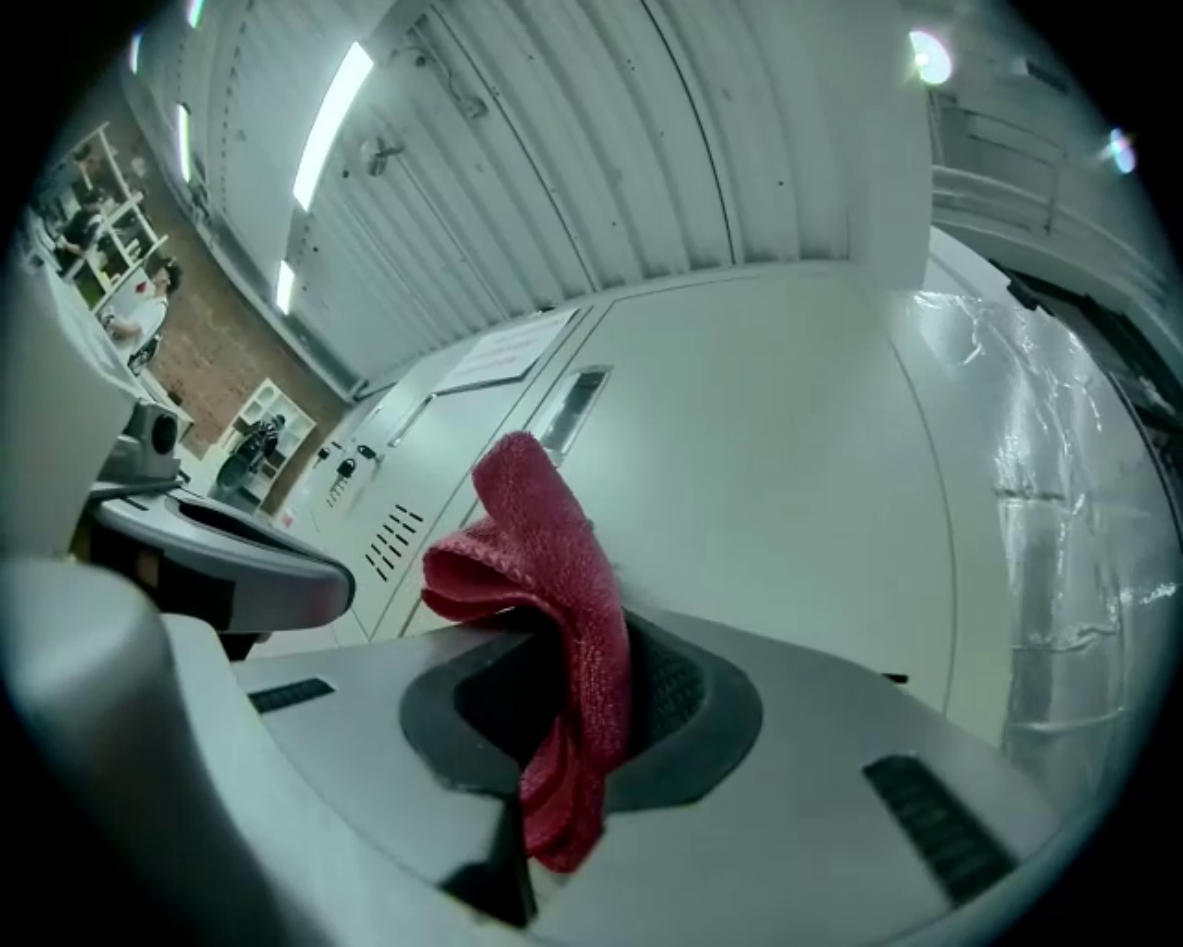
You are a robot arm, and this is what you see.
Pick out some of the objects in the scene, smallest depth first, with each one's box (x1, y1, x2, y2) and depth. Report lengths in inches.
red cloth: [423, 433, 630, 871], 2.4 in
white metal cabinet: [555, 264, 954, 708], 5.0 in
white metal cabinet: [372, 290, 632, 640], 6.1 in
white metal cabinet: [325, 309, 586, 636], 9.1 in
white metal cabinet: [311, 340, 473, 557], 13.2 in

